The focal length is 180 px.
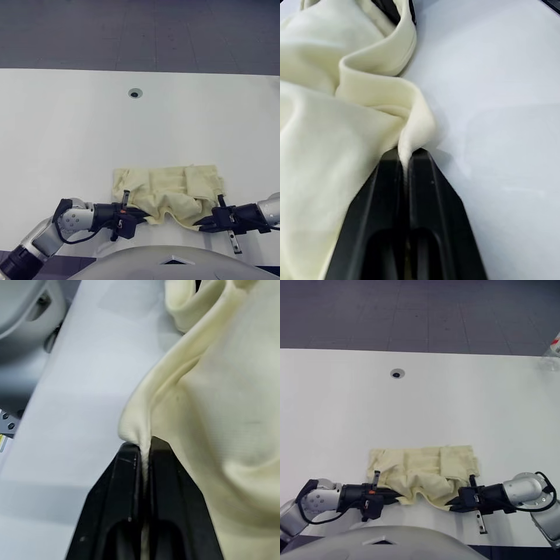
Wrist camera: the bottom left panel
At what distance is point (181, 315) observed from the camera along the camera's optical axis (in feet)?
0.375

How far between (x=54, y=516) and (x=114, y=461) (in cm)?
5.5

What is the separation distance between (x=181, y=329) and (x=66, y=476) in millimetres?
115

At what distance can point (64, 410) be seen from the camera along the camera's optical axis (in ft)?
0.387

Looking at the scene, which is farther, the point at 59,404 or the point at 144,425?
the point at 59,404

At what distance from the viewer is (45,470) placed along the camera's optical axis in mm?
105

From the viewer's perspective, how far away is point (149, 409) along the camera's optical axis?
0.308 ft

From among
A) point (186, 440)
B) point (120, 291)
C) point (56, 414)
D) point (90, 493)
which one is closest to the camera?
point (90, 493)

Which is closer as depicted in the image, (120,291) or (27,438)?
(27,438)

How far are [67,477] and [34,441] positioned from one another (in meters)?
0.034

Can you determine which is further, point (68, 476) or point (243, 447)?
point (68, 476)

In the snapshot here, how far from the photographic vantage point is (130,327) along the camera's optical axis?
0.454ft

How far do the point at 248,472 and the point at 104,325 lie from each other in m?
0.140

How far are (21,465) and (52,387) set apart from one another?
2.14 inches

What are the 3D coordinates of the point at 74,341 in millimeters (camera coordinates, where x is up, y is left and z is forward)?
(60, 51, 143)

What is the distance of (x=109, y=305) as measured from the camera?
0.153m

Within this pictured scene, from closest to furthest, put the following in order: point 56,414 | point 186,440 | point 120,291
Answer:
1. point 186,440
2. point 56,414
3. point 120,291

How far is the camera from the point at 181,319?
0.115 meters

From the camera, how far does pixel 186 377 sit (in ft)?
0.335

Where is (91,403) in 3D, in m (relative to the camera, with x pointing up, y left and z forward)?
(0.010, 0.031, 0.115)

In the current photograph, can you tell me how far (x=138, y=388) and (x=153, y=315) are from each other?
7.6cm

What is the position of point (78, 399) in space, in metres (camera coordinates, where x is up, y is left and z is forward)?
(0.013, 0.040, 0.118)

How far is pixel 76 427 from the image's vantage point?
4.35 inches
